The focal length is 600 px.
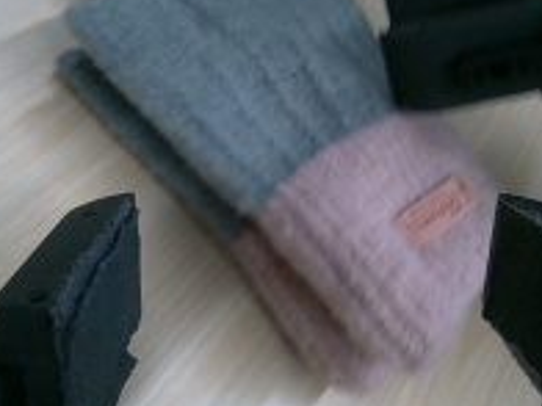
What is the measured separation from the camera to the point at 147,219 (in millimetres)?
153

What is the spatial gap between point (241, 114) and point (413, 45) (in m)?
0.048

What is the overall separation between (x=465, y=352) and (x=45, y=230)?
0.458 feet

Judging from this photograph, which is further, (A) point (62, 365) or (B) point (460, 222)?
(B) point (460, 222)

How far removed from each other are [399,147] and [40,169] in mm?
96

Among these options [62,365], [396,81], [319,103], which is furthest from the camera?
[319,103]

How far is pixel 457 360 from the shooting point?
0.196 metres

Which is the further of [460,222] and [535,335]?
[460,222]

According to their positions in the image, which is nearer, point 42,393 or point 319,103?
point 42,393

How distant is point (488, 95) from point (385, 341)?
66 mm

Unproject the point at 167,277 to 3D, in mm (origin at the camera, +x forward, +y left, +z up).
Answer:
(150, 26, -19)

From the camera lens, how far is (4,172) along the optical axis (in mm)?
137

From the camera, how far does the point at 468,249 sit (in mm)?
165

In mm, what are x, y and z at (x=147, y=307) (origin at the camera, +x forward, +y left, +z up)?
(144, 30, -25)

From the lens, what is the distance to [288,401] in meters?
0.156

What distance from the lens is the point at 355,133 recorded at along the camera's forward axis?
172mm

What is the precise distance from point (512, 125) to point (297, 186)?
0.164m

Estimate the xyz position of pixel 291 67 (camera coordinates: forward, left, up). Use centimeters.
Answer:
(17.6, -0.6, 4.0)

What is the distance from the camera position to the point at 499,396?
0.660 feet

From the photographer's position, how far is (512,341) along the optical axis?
0.311ft

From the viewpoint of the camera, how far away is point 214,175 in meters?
0.152

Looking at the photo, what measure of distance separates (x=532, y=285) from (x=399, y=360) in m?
0.064

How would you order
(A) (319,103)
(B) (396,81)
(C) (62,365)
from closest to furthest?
(C) (62,365) → (B) (396,81) → (A) (319,103)
